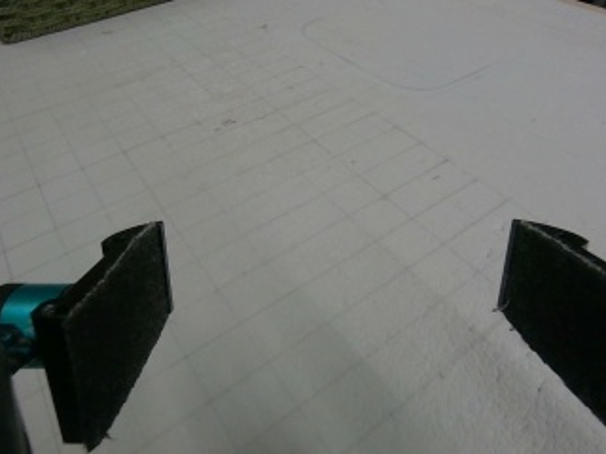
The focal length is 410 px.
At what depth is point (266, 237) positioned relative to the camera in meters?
0.19

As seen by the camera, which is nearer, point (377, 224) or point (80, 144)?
point (377, 224)

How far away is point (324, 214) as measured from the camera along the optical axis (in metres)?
0.20

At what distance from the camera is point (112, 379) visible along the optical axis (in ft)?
0.24

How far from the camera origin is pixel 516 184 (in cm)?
21.3

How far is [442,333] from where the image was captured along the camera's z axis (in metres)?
0.16

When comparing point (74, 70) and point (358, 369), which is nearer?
point (358, 369)

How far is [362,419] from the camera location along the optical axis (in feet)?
0.45

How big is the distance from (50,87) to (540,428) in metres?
0.34

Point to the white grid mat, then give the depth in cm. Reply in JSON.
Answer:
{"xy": [317, 142], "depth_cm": 23.9}

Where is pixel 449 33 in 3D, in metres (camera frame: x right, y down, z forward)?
(0.119, -0.158, 0.337)

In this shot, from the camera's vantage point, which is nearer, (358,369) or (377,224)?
(358,369)

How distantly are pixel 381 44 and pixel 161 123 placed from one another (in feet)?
0.60

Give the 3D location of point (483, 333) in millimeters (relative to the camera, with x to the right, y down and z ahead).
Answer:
(68, 40, 157)

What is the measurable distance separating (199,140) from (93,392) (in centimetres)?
19.4

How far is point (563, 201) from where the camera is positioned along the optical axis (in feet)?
0.67

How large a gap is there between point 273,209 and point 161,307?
0.11 m

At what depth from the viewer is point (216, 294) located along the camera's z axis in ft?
0.56
